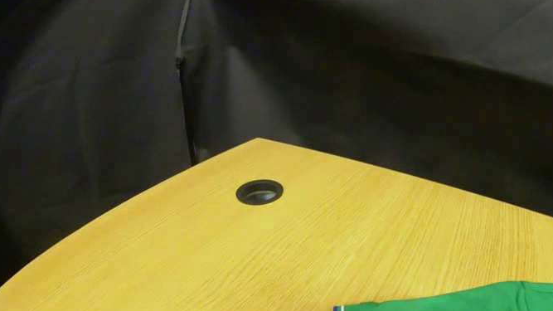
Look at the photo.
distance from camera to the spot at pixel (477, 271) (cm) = 14.3
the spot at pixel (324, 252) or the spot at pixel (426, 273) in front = spot at pixel (426, 273)
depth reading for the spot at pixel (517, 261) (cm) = 13.7
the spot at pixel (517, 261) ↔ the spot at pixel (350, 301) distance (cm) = 15.5
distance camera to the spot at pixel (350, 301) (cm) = 14.9
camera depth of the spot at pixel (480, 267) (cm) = 14.6
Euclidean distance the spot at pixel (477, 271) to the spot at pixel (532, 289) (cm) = 5.4
